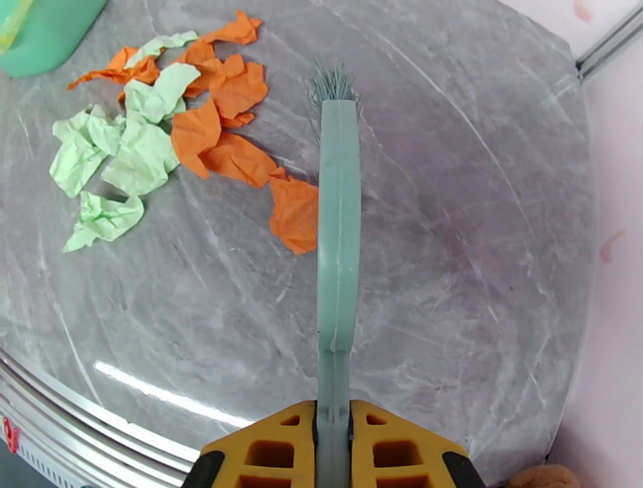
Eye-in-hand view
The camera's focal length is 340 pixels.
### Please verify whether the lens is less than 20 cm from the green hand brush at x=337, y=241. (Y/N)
Y

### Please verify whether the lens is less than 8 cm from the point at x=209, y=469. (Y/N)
Y

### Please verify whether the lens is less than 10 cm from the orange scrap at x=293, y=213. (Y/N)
N

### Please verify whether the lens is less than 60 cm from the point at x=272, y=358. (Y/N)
Y

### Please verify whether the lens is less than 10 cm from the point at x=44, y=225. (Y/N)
N

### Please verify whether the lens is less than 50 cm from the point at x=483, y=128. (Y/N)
Y

